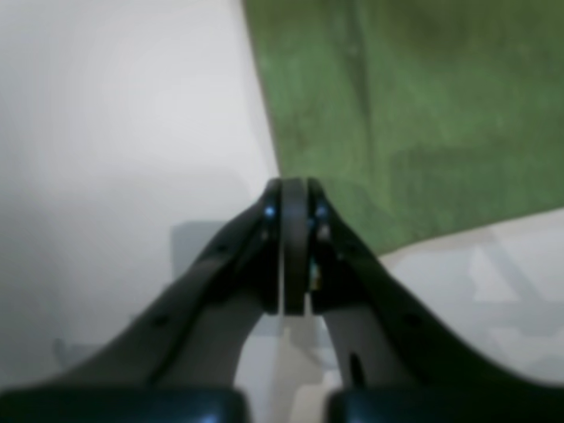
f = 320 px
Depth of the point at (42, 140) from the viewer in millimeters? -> ~140 mm.
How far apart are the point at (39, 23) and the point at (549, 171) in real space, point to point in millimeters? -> ~223 mm.
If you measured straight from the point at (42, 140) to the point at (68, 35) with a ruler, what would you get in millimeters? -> ~45 mm.
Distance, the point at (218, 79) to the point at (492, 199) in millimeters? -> ~129 mm.
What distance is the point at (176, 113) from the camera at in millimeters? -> ~135 mm.
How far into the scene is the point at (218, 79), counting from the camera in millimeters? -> ~130 mm.
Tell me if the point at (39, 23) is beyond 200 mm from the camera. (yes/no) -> No.
